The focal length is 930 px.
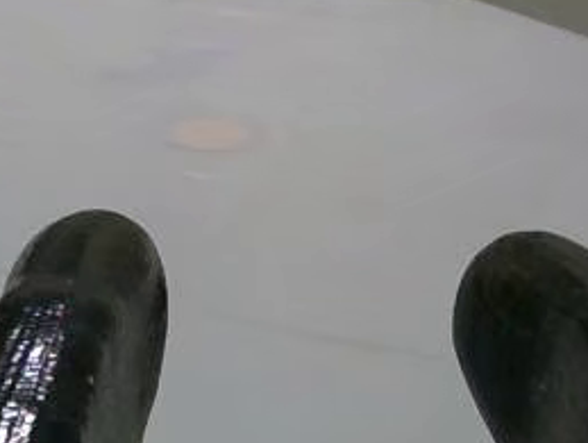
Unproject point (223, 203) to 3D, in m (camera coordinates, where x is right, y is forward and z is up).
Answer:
(-0.030, 0.398, 0.008)

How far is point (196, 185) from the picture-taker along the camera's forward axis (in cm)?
41.3

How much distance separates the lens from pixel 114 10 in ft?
2.653

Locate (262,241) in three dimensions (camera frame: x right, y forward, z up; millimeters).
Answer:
(-12, 367, -8)

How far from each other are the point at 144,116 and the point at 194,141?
0.150 feet

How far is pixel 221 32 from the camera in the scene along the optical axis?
769mm

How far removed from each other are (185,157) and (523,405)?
1.185ft

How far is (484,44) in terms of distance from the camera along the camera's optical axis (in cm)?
78.3

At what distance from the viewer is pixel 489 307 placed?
0.098 metres

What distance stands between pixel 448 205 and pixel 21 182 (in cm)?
18.9

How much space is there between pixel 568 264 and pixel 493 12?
2.576 ft

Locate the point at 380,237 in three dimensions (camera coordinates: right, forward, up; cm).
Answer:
(3.6, 38.0, -0.6)

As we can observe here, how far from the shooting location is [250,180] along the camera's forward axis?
42.1cm

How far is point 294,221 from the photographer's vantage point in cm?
38.7

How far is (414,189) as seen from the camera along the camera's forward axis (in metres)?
0.428

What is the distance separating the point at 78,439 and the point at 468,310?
52mm

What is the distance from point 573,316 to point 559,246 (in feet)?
0.050

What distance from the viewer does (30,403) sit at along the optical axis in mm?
64
